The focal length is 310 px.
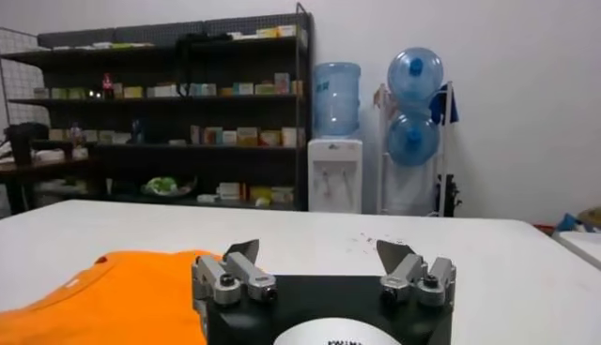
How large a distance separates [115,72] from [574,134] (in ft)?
10.02

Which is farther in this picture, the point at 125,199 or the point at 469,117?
the point at 125,199

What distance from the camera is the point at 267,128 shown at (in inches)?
83.81

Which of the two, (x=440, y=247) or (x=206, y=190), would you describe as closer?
(x=440, y=247)

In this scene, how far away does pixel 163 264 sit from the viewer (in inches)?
18.62

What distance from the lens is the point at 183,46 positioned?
6.024ft

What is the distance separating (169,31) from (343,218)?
6.713 ft

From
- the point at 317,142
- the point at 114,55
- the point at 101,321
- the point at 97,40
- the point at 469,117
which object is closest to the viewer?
the point at 101,321

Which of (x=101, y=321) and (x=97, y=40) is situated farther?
(x=97, y=40)

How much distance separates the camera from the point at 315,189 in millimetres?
1738

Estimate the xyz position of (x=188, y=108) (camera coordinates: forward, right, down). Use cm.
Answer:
(221.8, -83.7, -47.5)

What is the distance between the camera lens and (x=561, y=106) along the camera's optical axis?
1.73m

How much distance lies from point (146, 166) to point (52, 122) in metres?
0.94

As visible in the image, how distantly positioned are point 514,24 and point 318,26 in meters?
1.11

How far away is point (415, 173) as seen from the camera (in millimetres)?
1964

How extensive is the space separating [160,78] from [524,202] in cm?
254.3

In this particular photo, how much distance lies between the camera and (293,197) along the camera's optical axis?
198.1cm

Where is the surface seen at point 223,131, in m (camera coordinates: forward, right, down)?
(2.079, -0.541, -0.285)

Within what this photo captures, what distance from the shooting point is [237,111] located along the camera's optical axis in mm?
2149

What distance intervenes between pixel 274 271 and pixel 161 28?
2.22 metres

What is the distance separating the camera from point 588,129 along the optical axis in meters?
1.72

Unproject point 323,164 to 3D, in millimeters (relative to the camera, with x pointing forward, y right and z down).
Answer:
(1695, 107, -51)

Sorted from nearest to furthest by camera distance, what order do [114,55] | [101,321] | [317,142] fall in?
[101,321] → [317,142] → [114,55]
